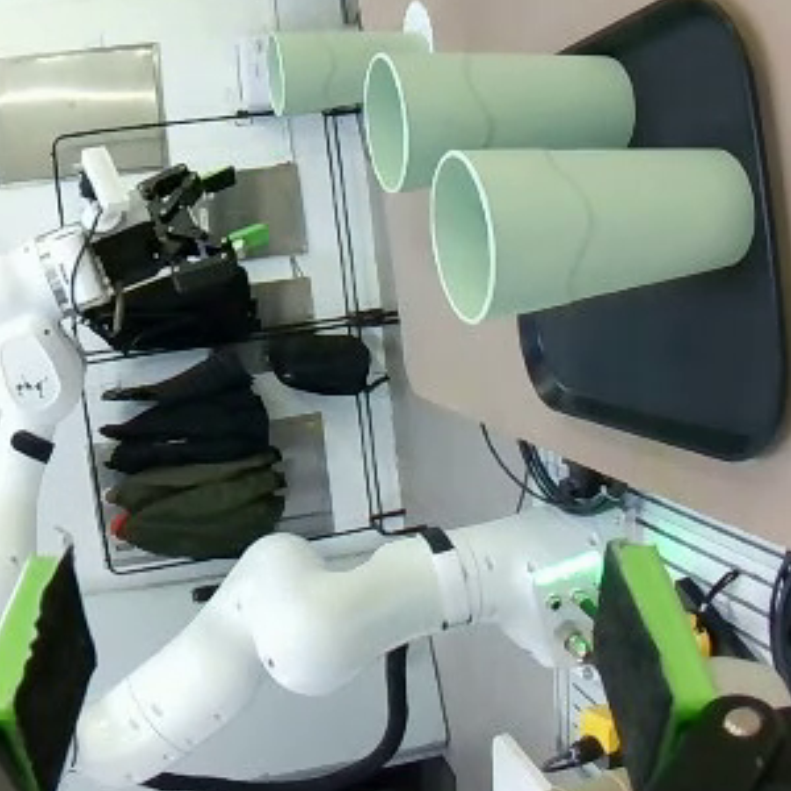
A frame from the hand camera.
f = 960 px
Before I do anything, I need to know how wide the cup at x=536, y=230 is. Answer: Close to 0.072 m.
